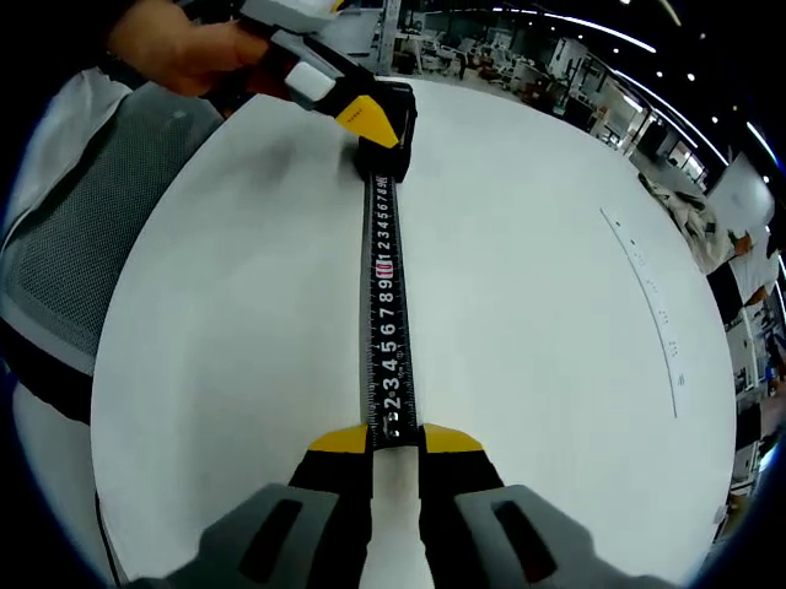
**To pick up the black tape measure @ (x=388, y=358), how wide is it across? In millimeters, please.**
Approx. 25 millimeters.

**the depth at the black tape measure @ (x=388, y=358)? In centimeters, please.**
Approx. 13.0 centimeters.

